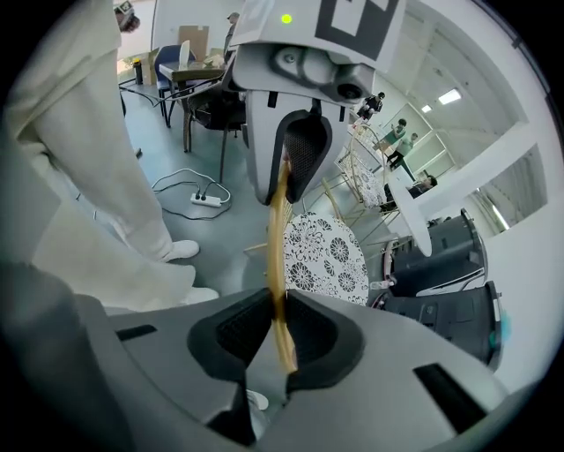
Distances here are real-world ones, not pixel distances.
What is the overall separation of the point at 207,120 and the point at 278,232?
0.848 metres

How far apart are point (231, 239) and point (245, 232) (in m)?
0.109

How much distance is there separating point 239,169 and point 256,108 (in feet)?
3.797

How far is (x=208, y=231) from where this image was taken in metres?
0.809

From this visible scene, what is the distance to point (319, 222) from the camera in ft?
1.499

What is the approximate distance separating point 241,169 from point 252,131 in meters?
1.148

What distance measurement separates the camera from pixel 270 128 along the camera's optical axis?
3.12 inches

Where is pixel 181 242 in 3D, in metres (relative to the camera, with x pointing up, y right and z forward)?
(-0.107, -0.594, 0.670)

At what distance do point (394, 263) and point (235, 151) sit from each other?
6.580ft

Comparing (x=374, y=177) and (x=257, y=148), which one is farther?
(x=374, y=177)

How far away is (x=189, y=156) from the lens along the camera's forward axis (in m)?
0.943

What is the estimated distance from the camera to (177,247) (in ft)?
2.083

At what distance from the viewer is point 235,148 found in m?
1.170

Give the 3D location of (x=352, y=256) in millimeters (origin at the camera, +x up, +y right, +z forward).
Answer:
(-131, 286, 496)

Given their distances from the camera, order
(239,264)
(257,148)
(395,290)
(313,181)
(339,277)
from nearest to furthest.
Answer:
(257,148), (313,181), (339,277), (239,264), (395,290)

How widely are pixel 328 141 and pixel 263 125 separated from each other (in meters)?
0.067

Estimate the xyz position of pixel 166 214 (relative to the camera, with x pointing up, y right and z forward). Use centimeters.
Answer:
(6.1, -77.5, 73.1)

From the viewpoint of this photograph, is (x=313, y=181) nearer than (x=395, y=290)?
Yes

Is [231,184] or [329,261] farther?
[231,184]

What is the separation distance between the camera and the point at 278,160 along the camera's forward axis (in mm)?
99

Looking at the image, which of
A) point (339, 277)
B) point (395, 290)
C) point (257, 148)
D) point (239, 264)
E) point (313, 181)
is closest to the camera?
point (257, 148)

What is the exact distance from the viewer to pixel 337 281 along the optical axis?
41.1cm

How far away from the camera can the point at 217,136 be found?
114.3 centimetres
